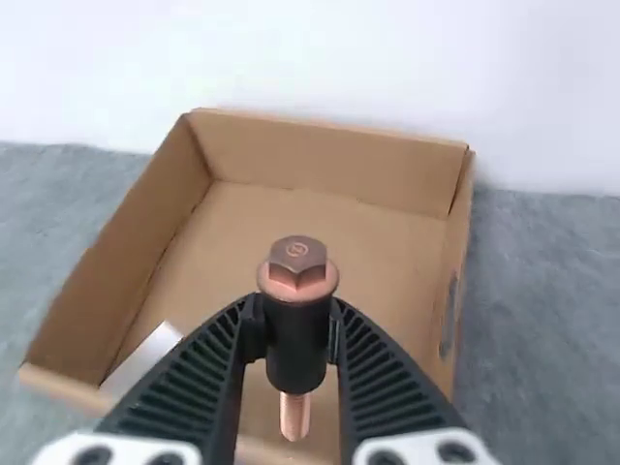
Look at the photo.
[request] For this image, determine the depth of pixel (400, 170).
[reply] It's roughly 0.29 meters from the lens.
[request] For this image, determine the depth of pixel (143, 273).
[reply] It's roughly 0.28 meters from the lens.
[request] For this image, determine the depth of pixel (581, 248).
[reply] It's roughly 0.30 meters from the lens.
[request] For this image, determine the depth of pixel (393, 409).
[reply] It's roughly 0.09 meters from the lens.
